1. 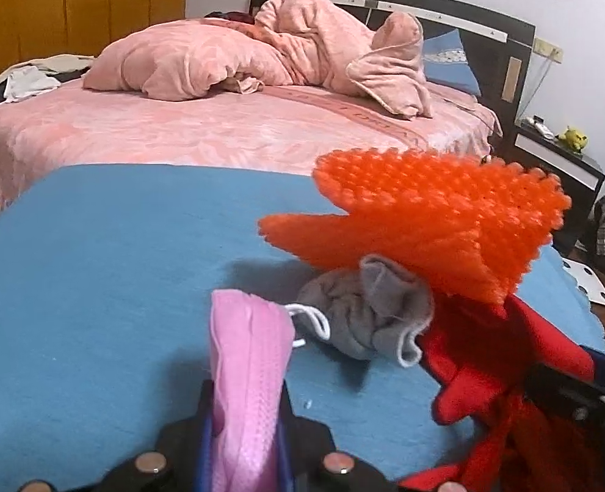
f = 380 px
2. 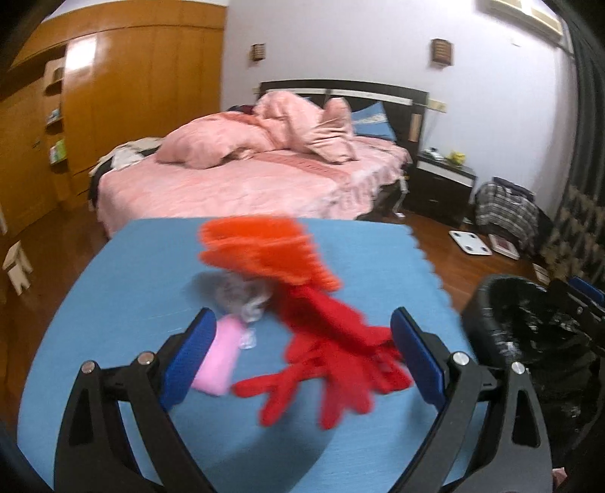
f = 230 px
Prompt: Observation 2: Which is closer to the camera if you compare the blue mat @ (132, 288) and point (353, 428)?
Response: point (353, 428)

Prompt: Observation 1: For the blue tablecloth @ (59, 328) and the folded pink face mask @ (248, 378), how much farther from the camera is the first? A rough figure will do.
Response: about 8 centimeters

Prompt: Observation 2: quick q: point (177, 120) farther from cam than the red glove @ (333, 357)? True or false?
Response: true

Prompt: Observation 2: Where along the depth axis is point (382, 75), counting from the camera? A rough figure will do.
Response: about 166 centimeters

